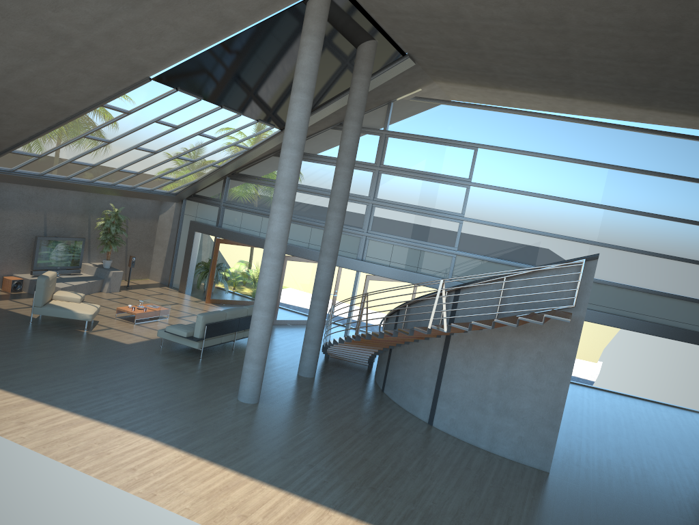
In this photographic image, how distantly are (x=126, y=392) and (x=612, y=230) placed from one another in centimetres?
1140

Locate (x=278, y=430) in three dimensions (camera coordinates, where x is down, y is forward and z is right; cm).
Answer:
(263, 949, -112)

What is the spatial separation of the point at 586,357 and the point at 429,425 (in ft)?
39.9

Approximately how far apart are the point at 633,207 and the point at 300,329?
912 centimetres

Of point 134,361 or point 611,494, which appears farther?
point 134,361

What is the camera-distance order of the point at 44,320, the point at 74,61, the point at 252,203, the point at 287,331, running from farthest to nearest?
the point at 252,203, the point at 287,331, the point at 44,320, the point at 74,61

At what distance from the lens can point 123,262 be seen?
746 inches

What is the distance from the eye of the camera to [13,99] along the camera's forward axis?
34.3 feet

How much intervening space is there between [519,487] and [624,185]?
27.9 ft

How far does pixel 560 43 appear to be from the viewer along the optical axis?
1063cm

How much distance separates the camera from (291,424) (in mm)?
9814

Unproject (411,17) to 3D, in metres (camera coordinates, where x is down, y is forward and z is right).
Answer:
(-4.35, 10.77, 1.10)

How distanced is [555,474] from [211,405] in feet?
18.8

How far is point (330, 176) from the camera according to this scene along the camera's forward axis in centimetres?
1668

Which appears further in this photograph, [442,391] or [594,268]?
[442,391]

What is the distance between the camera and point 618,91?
13013mm

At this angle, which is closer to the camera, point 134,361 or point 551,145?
point 134,361

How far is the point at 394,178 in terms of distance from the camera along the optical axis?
52.4 feet

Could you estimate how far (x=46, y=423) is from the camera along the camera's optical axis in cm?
821

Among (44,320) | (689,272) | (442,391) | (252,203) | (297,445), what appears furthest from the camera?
(252,203)

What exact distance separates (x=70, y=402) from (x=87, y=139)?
6.22m

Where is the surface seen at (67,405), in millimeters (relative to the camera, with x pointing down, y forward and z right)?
(2105, 8911, -4155)

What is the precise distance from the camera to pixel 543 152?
1486 centimetres
